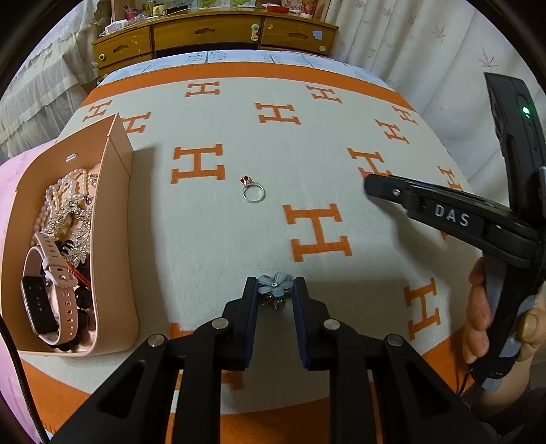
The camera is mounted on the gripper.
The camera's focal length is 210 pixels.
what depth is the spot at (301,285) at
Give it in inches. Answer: The camera is 4.5in from the spot at (301,285).
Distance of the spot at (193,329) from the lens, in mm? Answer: That's 112mm.
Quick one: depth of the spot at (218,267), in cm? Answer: It's 13.1cm away.
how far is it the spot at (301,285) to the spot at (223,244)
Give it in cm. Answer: Around 5.9cm.
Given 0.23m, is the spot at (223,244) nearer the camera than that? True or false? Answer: true
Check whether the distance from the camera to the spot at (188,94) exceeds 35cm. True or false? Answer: false
